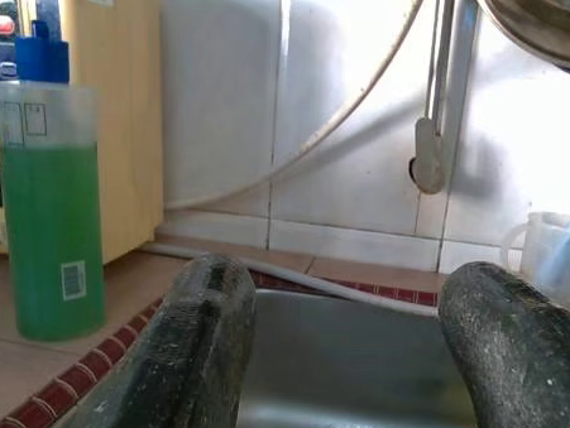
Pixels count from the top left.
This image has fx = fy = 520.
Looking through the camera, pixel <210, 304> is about 7.8 cm away.
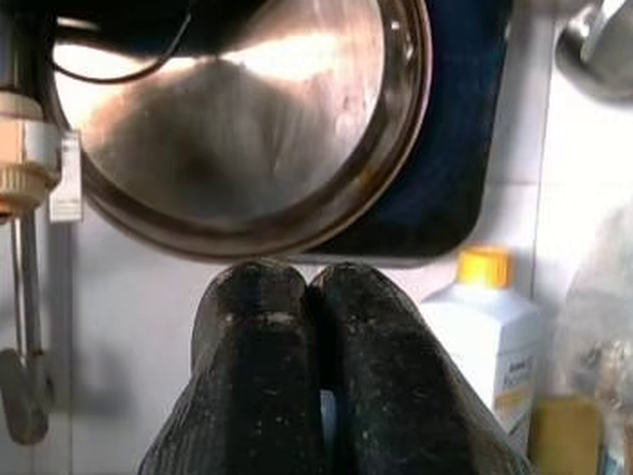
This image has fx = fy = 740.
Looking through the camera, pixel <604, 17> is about 52.7 cm away.
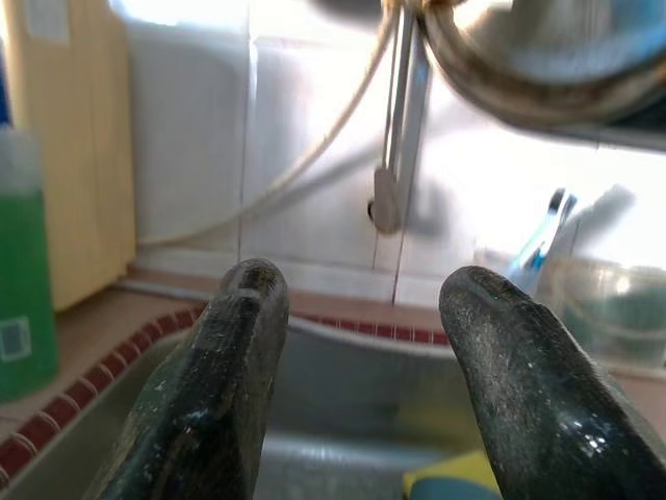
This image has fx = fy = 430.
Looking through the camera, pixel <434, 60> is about 41.3 cm away.
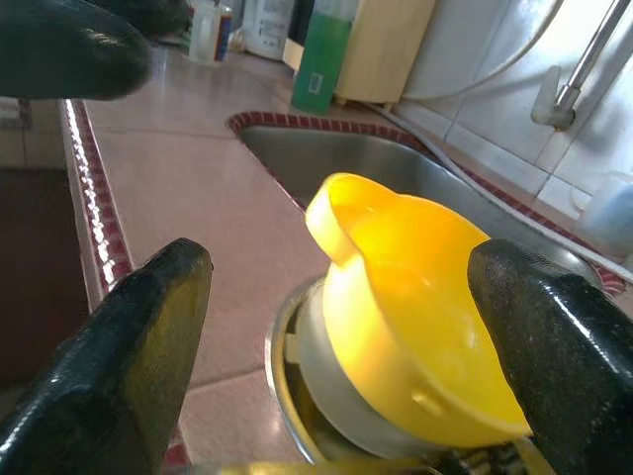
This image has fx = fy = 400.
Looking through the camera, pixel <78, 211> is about 28.5 cm away.
